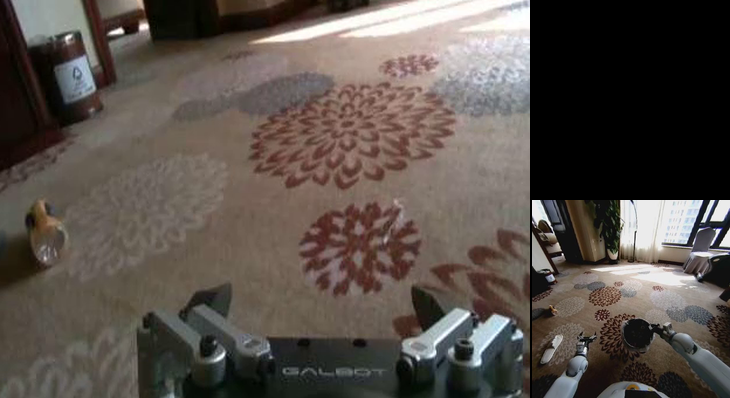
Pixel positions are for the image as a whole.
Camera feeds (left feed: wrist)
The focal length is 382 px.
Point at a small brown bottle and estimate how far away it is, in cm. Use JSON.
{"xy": [45, 233], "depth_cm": 77.9}
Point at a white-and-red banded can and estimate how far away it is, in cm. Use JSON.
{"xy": [73, 76], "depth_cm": 157.3}
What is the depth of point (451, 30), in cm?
167.7
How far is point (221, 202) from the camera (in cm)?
86.8
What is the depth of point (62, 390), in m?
0.54
